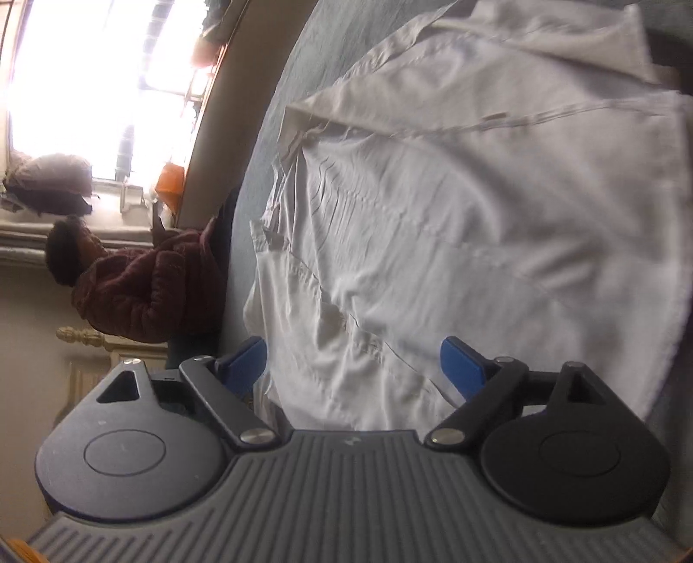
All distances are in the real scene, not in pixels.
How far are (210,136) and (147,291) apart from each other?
2.838 feet

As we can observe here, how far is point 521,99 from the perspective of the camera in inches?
6.41

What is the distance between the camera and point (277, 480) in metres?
0.05

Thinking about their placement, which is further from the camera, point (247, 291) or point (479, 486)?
point (247, 291)

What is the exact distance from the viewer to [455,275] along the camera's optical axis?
226mm

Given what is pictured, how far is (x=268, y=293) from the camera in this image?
1.720ft

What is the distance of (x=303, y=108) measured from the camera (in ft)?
1.37

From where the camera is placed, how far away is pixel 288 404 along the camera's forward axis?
428 millimetres

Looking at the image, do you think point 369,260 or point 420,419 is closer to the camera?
point 420,419

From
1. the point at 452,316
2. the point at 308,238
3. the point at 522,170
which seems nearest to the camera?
the point at 522,170

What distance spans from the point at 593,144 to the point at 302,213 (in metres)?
0.39

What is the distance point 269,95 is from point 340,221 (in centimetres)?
125.3

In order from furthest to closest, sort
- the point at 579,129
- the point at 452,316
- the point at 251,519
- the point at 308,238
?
the point at 308,238 → the point at 452,316 → the point at 579,129 → the point at 251,519

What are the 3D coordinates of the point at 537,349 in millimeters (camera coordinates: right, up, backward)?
(110, -38, -168)

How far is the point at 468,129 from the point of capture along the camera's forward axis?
0.675 feet

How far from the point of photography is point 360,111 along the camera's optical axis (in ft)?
1.02

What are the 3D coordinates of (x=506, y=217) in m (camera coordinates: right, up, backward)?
(0.099, 0.045, -0.190)

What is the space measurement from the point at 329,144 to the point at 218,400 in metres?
0.40

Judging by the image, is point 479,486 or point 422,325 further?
point 422,325

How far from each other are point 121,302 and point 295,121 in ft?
2.63

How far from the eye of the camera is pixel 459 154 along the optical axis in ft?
0.71

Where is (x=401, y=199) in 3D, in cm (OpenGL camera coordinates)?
(4.3, 7.7, -27.8)

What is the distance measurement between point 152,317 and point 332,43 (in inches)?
34.29
